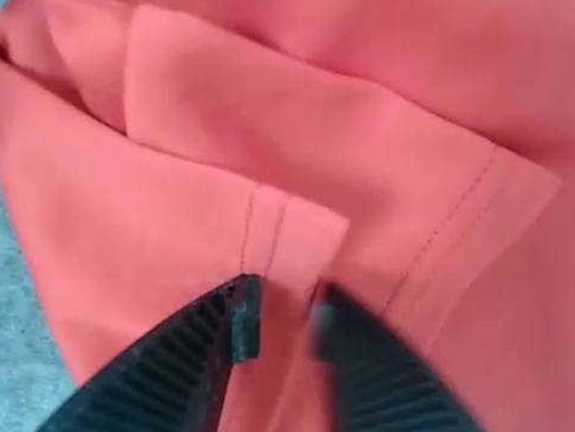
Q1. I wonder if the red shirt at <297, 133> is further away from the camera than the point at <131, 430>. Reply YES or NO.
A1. YES

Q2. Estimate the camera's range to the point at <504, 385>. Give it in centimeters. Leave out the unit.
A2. 14.6

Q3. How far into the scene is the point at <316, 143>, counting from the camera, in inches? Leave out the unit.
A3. 5.1

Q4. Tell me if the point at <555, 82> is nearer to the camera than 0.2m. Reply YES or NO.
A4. YES

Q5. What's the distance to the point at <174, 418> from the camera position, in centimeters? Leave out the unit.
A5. 8.8

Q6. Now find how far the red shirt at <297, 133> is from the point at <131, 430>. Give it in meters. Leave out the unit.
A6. 0.073

